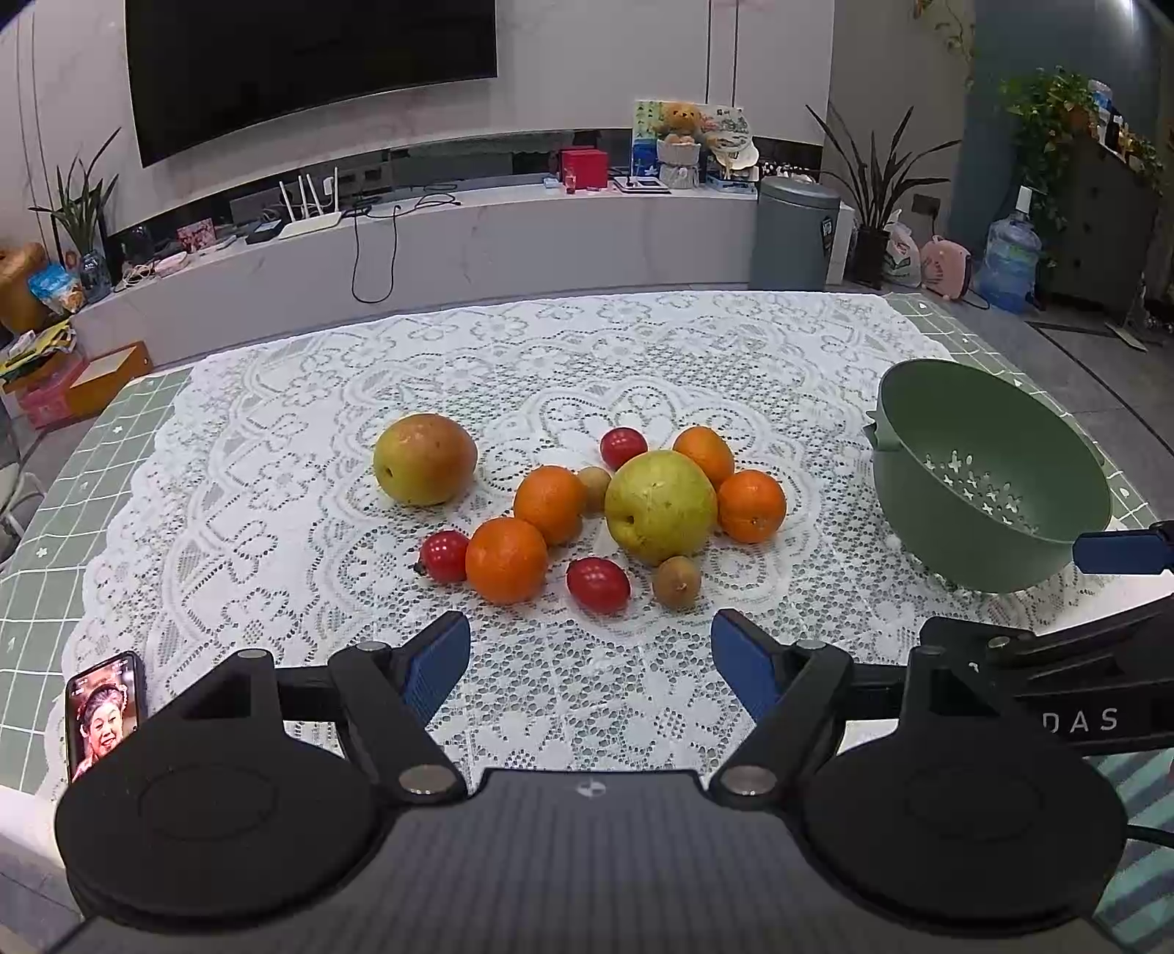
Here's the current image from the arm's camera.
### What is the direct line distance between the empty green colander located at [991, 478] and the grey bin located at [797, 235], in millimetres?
1275 millimetres

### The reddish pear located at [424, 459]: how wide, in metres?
0.067 metres

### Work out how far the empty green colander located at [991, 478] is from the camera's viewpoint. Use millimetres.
363 millimetres

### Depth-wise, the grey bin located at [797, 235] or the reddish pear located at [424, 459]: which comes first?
The reddish pear

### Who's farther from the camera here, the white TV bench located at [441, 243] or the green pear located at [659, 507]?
The white TV bench

